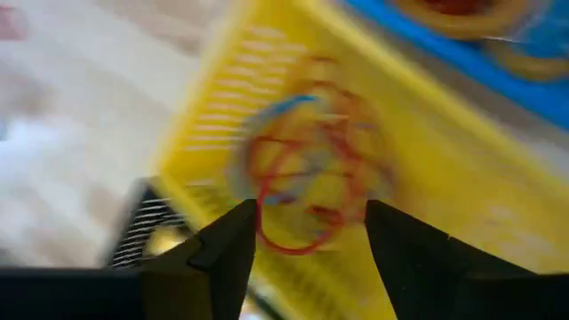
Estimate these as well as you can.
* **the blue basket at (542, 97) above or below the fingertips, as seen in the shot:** above
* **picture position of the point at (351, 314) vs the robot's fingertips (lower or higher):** lower
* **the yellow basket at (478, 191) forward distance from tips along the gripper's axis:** 3cm
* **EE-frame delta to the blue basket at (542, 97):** 10cm right / 4cm up / 3cm forward
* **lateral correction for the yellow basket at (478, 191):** 8cm right
